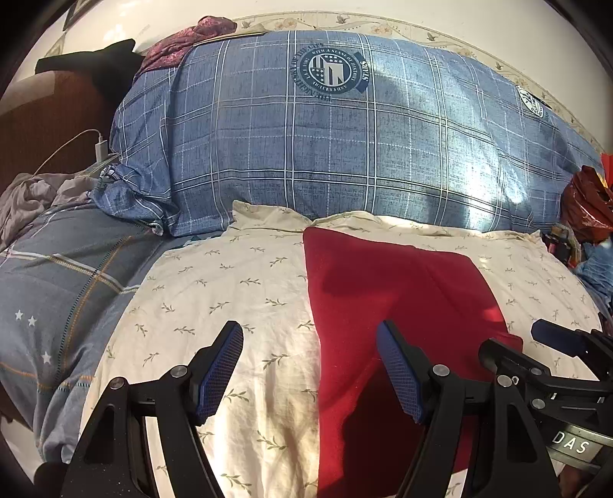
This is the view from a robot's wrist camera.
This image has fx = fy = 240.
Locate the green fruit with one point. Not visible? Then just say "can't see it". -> can't see it
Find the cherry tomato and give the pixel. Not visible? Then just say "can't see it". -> can't see it
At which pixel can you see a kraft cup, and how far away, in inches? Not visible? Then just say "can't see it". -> can't see it
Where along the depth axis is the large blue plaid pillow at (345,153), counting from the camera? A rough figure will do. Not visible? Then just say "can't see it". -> around 16 inches
